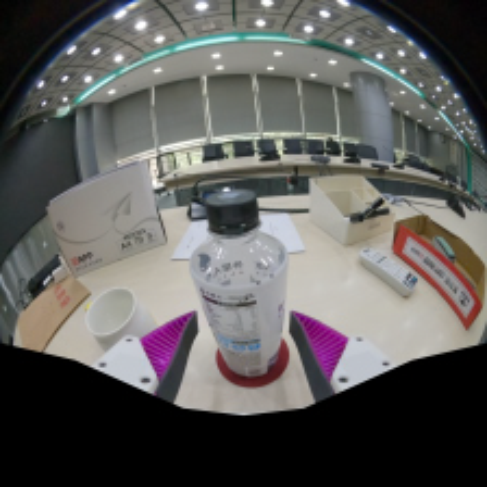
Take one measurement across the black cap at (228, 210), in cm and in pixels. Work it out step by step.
Real size ≈ 2.7 cm
Edge pixels: (207, 210), (257, 210)
Apparent size = 257 − 207 = 50 px
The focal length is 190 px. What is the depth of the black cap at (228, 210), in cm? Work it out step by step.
Distance from the camera = focal length × real size ÷ apparent size = 190 × 2.7 ÷ 50 = 10.3 cm
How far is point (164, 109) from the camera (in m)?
3.648
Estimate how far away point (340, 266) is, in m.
0.337
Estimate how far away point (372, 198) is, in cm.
46.7
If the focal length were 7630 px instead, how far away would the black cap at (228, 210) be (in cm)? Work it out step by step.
Distance from the camera = focal length × real size ÷ apparent size = 7630 × 2.7 ÷ 50 = 412.0 cm
